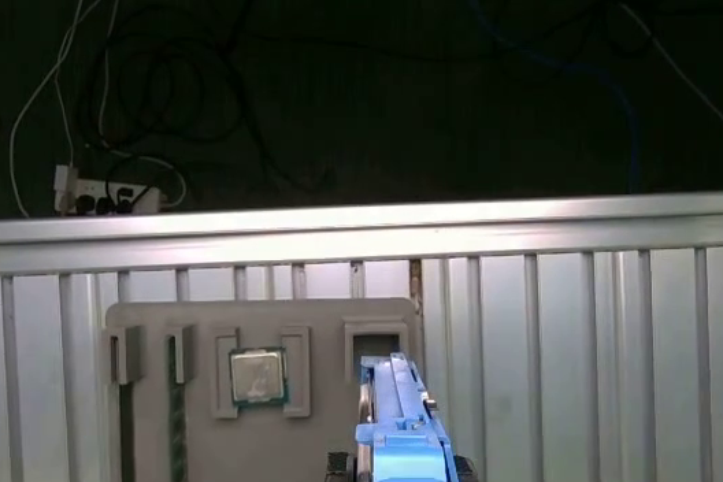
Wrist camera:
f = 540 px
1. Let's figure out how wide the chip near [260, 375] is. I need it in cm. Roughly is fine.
4
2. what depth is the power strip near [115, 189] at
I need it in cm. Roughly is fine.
115
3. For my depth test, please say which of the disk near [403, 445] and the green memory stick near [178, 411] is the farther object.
green memory stick
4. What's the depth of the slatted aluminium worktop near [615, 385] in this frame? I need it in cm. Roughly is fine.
37
